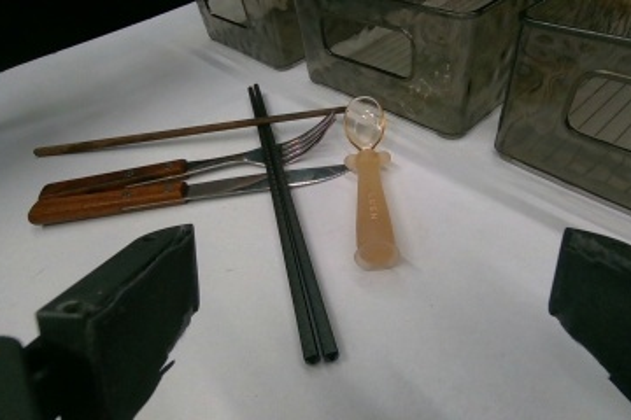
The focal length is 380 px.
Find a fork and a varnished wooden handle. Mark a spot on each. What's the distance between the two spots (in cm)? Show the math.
Fork: at (177, 170), depth ≈ 24.8 cm
Varnished wooden handle: at (55, 210), depth ≈ 23.5 cm
Gap across the image ≈ 7.6 cm
Depth gap = 24.8 − 23.5 = 1.3 cm
Straight-line distance = √(gap across the image² + depth gap²) = √(7.6² + 1.3²) = 7.7 cm
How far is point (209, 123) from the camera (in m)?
0.300
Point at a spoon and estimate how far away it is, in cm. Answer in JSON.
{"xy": [377, 254], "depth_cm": 18.0}
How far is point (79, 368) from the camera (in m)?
0.056
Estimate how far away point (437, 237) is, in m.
0.190
